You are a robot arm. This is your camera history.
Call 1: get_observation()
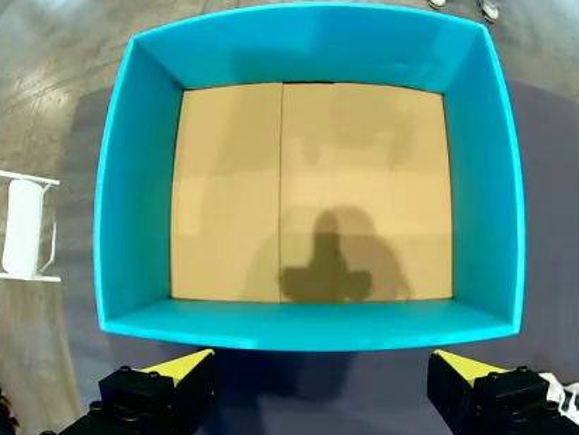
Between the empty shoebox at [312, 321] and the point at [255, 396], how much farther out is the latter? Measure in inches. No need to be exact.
3
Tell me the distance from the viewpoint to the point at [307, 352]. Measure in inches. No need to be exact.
13
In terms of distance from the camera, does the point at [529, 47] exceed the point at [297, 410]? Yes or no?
Yes
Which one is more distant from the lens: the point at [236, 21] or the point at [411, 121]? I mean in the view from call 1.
point at [411, 121]
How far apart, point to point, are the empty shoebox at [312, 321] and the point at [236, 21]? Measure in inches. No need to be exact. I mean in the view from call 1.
12
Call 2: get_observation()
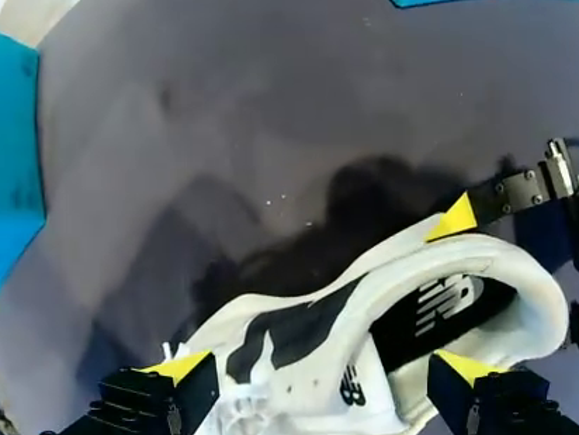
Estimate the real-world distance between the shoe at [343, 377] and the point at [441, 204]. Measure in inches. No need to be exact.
6
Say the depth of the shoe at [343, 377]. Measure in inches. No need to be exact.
4
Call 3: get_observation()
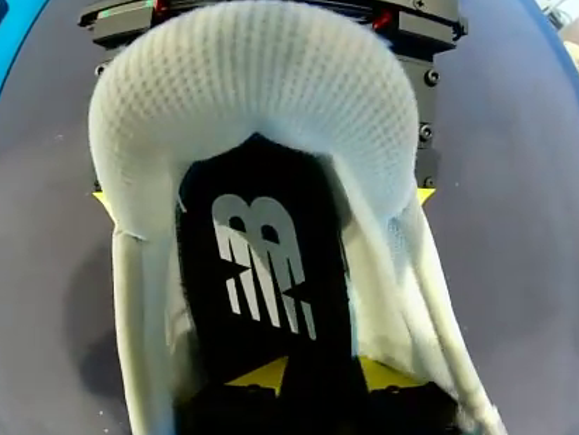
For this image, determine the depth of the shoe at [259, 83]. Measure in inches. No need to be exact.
2
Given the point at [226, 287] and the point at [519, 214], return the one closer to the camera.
point at [226, 287]
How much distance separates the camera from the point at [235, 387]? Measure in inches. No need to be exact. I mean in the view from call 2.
5
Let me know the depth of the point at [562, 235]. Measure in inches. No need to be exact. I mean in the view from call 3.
6
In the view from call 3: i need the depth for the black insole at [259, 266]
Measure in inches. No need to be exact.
4
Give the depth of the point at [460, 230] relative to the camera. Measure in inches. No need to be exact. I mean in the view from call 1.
12
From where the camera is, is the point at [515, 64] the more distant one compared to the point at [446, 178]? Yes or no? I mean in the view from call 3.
Yes
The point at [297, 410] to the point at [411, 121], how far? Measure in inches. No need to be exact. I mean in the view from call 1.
16
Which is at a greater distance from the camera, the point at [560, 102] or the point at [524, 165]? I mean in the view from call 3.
point at [560, 102]
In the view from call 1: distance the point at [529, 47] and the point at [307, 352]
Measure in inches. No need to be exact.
66
